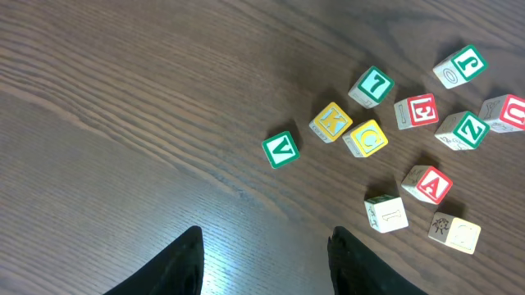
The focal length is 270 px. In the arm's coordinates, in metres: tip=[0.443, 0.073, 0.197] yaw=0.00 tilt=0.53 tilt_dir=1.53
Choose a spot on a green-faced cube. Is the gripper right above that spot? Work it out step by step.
Green-faced cube: pixel (462, 131)
Spot straight below the gripper: (258, 192)
Error right in the picture ≈ 0.208 m
Error up in the picture ≈ 0.066 m
Picture right, in the arm's axes = (cos(yaw), sin(yaw)) = (cos(0.00), sin(0.00)) = (1.000, 0.000)
Picture up, in the arm's axes = (-sin(yaw), cos(yaw)) = (0.000, 1.000)
Move = error right × picture right + error up × picture up = 0.208 × (1.000, 0.000) + 0.066 × (0.000, 1.000) = (0.208, 0.066) m
Goal = tip + move = (0.443, 0.073) + (0.208, 0.066) = (0.651, 0.139) m
Distance to move = √(0.208² + 0.066²) = 0.218 m
Lined up (within 0.02 m)? 0.218 ≥ 0.02, so no
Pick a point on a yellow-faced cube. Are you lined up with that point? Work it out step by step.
Yellow-faced cube: pixel (330, 123)
Spot straight below the gripper: (258, 192)
Error right in the picture ≈ 0.072 m
Error up in the picture ≈ 0.073 m
Picture right, in the arm's axes = (cos(yaw), sin(yaw)) = (cos(0.00), sin(0.00)) = (1.000, 0.000)
Picture up, in the arm's axes = (-sin(yaw), cos(yaw)) = (0.000, 1.000)
Move = error right × picture right + error up × picture up = 0.072 × (1.000, 0.000) + 0.073 × (0.000, 1.000) = (0.072, 0.073) m
Goal = tip + move = (0.443, 0.073) + (0.072, 0.073) = (0.515, 0.146) m
Distance to move = √(0.072² + 0.073²) = 0.103 m
Lined up (within 0.02 m)? 0.103 ≥ 0.02, so no
